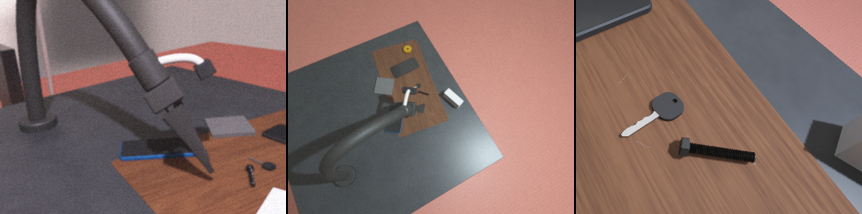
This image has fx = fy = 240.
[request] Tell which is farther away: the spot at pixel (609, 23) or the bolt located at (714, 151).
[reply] The spot at pixel (609, 23).
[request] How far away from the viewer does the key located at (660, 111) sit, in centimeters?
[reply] 18 cm.
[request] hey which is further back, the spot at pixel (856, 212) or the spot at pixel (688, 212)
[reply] The spot at pixel (856, 212).
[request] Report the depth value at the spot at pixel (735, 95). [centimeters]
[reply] 21 cm.
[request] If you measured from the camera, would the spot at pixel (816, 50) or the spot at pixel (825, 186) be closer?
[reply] The spot at pixel (825, 186).
